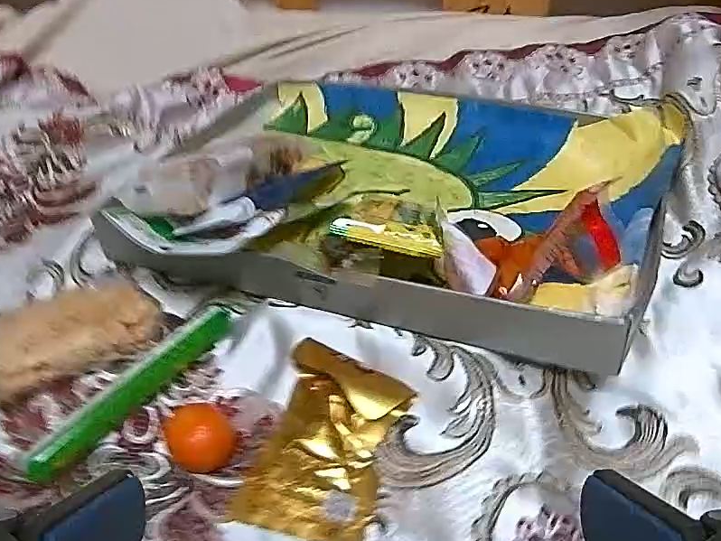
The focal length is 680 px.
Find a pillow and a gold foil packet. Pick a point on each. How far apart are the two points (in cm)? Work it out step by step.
Pillow: pixel (147, 14), depth ≈ 63.5 cm
Gold foil packet: pixel (328, 453), depth ≈ 30.3 cm
Gap in the image plane ≈ 43.1 cm
Depth gap = 63.5 - 30.3 = 33.2 cm
Distance = √(gap in the image plane² + depth gap²) = √(43.1² + 33.2²) = 54.4 cm
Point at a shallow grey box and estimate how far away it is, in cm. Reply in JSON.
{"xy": [409, 312], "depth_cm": 34.7}
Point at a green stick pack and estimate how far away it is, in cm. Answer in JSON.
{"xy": [129, 394], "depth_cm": 32.6}
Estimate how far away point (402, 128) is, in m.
0.54
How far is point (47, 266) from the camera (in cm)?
43.1
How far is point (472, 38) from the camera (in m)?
0.61
